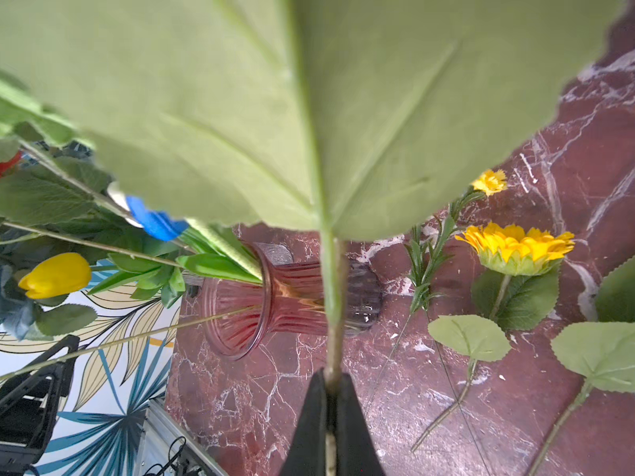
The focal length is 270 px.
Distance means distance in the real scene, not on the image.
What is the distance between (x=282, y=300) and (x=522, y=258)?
0.731ft

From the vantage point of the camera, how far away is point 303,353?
45.7 cm

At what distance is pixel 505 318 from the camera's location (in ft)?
0.887

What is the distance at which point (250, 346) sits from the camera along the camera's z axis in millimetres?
222

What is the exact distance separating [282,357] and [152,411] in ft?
1.745

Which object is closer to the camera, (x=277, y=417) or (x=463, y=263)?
(x=463, y=263)

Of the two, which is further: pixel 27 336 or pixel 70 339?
pixel 70 339

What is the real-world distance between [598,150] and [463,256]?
0.161 meters

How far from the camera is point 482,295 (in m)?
0.296

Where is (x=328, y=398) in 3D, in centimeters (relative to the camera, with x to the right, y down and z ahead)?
(0.3, 4.6, 8.2)

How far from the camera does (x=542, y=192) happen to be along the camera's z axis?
281 mm

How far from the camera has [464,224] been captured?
1.076 feet

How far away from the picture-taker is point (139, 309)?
752mm

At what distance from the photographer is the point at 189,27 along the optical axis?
0.148ft

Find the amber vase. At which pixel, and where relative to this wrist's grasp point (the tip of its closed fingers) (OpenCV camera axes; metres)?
(284, 297), offset (-0.033, -0.002, 0.139)

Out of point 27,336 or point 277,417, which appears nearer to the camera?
point 27,336

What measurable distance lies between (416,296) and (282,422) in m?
0.322

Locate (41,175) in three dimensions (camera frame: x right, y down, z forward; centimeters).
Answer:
(-20.5, -4.3, 20.7)
